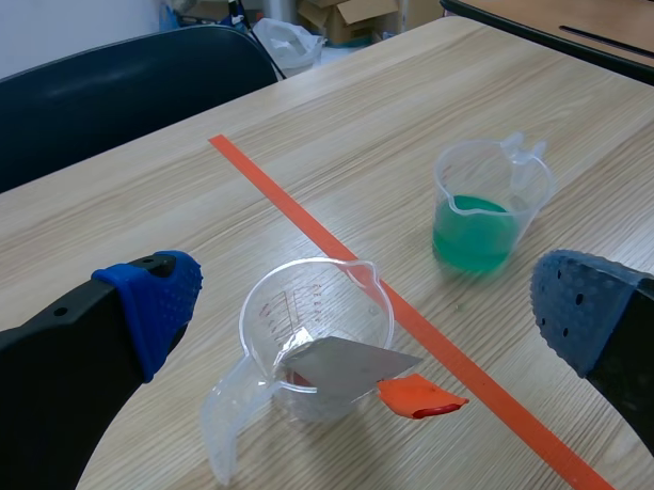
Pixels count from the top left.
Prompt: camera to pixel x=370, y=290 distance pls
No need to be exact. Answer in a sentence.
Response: Pixel x=370, y=290 has a depth from the camera of 0.28 meters.

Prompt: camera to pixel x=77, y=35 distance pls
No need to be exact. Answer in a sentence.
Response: Pixel x=77, y=35 has a depth from the camera of 1.18 meters.

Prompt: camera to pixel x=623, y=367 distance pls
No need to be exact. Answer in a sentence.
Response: Pixel x=623, y=367 has a depth from the camera of 0.08 meters.

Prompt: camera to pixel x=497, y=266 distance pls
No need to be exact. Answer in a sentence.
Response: Pixel x=497, y=266 has a depth from the camera of 0.38 meters.

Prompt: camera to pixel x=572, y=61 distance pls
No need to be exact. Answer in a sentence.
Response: Pixel x=572, y=61 has a depth from the camera of 0.63 meters.

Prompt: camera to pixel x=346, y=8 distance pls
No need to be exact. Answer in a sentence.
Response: Pixel x=346, y=8 has a depth from the camera of 1.97 meters.

